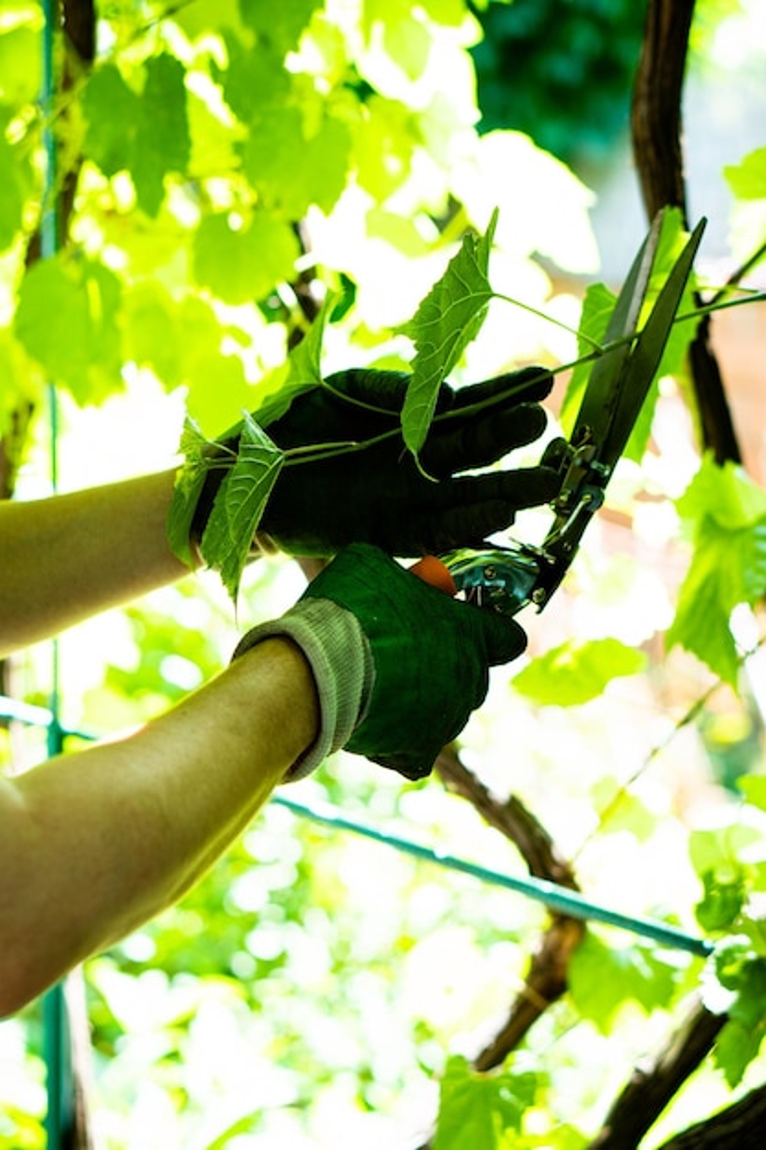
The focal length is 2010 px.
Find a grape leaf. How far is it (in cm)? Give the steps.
Position in the image: (445, 329)
Endpoints: (405, 441), (495, 212)
Size in the image = sqrt((495 - 405)^2 + (441 - 212)^2) = 246 px
Actual size ≈ 12.2 cm
Distance = focal length * actual size / size in the image = 2010 * 12.2 / 246 = 99.7 cm
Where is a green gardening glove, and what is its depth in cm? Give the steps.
Position in the image: (390, 467)
Endpoints: (199, 504), (544, 427)
Size in the image = sqrt((544 - 199)^2 + (504 - 427)^2) = 353 px
Actual size ≈ 20.4 cm
Distance = focal length * actual size / size in the image = 2010 * 20.4 / 353 = 116.2 cm
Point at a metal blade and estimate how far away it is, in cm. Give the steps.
Position in the image: (649, 351)
Endpoints: (605, 463), (702, 219)
Size in the image = sqrt((702 - 605)^2 + (463 - 219)^2) = 263 px
Actual size ≈ 13.7 cm
Distance = focal length * actual size / size in the image = 2010 * 13.7 / 263 = 104.7 cm
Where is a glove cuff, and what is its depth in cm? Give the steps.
Position in the image: (327, 669)
Endpoints: (313, 599), (338, 750)
Size in the image = sqrt((338 - 313)^2 + (750 - 599)^2) = 153 px
Actual size ≈ 7.6 cm
Distance = focal length * actual size / size in the image = 2010 * 7.6 / 153 = 99.8 cm
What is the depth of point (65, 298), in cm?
151.5
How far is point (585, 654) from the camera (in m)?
1.54
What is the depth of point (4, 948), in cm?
90.1
